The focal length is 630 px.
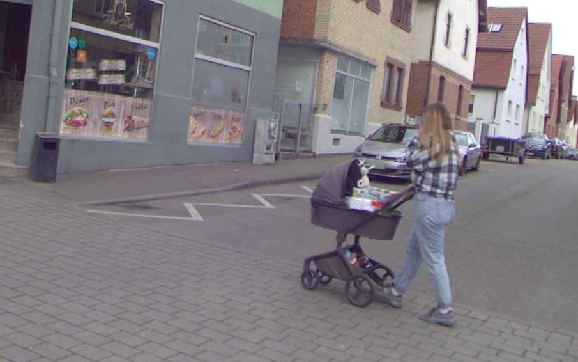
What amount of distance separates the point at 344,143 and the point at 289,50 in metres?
3.60

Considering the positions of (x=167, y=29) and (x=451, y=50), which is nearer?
(x=167, y=29)

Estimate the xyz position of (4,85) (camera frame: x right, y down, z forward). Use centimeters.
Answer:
(-627, -202, 1347)

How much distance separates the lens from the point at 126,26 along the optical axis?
1157 cm

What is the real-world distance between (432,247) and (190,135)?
30.7ft

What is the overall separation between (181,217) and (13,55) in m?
9.23

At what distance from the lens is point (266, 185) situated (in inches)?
515

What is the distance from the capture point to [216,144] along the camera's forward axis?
14.7 m

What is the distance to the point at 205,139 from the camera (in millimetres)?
14342

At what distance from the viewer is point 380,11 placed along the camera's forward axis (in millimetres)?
22571

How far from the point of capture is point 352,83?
2289 cm

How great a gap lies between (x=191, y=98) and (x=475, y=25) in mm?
26201

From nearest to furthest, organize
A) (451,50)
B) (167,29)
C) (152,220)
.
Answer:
1. (152,220)
2. (167,29)
3. (451,50)

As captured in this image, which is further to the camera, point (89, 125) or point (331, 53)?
point (331, 53)

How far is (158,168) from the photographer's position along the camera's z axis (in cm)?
1274

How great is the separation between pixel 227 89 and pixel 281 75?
5302 mm

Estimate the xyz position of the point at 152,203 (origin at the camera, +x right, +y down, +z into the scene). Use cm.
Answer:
(-215, 33, 988)

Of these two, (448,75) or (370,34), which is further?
(448,75)

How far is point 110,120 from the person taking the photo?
11615 mm

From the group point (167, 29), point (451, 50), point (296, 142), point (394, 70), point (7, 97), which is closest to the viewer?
point (167, 29)

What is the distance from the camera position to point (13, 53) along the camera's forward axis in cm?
1543

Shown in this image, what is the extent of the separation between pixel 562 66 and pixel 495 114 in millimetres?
31529

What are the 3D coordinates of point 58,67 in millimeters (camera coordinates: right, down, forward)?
(-3867, -1828, 10259)
